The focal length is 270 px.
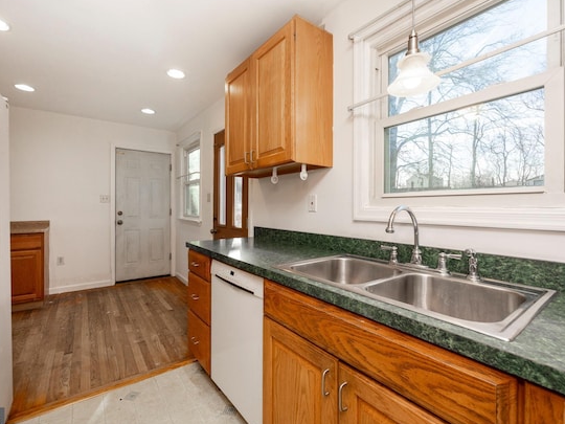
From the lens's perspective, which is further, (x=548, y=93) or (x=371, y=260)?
(x=371, y=260)

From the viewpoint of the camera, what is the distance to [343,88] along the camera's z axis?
65.1 inches

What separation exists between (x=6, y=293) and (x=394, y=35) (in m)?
2.50

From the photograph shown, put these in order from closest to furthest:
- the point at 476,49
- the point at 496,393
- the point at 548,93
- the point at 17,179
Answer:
the point at 496,393 < the point at 548,93 < the point at 476,49 < the point at 17,179

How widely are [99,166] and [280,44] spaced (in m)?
3.33

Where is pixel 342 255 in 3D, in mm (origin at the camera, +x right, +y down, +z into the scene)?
(330, 244, 1527)

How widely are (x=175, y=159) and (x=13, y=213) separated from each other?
6.98 feet

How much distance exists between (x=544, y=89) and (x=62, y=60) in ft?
10.2

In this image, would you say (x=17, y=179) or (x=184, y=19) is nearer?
(x=184, y=19)

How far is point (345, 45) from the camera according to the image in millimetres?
1647

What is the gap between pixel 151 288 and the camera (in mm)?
3642

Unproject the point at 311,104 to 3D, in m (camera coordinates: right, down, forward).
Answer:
(0.17, -0.64, 1.60)

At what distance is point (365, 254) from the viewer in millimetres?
1511

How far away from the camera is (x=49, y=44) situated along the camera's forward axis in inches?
74.4

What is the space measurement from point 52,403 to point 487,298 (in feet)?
7.48

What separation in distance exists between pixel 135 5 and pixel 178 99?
4.87ft

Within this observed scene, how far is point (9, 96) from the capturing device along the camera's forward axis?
277cm

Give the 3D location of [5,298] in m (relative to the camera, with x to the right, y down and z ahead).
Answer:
(-1.48, 0.46, 1.35)

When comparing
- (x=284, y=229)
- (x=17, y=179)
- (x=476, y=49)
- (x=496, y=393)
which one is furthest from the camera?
(x=17, y=179)

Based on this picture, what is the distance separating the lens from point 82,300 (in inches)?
124

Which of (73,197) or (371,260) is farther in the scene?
(73,197)

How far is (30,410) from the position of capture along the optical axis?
145 cm

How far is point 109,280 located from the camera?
3733 mm
